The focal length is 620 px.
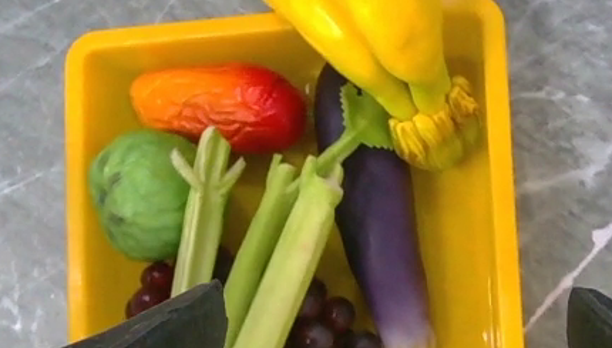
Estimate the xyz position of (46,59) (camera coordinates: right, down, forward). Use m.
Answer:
(-0.173, -0.076, 0.465)

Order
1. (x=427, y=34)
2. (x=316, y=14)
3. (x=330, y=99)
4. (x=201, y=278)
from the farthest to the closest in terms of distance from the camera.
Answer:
(x=330, y=99), (x=201, y=278), (x=316, y=14), (x=427, y=34)

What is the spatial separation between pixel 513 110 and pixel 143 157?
8.40 inches

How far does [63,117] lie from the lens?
45.5cm

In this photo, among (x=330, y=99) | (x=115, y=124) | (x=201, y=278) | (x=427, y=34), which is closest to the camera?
(x=427, y=34)

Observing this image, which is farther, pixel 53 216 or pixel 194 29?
pixel 53 216

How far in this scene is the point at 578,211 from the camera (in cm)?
34.9

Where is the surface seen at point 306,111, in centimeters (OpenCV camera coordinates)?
(0.2, -3.6, 37.0)

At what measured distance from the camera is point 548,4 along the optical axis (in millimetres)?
372

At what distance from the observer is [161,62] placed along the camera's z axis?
38.8 centimetres

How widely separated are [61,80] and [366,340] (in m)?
0.28

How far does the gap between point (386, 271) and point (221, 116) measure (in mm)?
127

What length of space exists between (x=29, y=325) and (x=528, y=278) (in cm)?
32.8

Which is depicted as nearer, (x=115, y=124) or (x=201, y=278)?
(x=201, y=278)

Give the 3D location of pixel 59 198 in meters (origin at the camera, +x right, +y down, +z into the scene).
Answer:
(-0.161, 0.018, 0.447)

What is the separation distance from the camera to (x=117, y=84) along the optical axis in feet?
1.32

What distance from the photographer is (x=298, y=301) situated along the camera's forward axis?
303mm

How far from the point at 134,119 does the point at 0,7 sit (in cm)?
14.8

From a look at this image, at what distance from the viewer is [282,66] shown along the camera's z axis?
38.2 cm

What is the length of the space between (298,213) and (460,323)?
5.10 inches

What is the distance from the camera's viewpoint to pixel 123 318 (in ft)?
1.25

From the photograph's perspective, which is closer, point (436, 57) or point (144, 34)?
point (436, 57)

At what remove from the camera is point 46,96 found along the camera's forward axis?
461mm
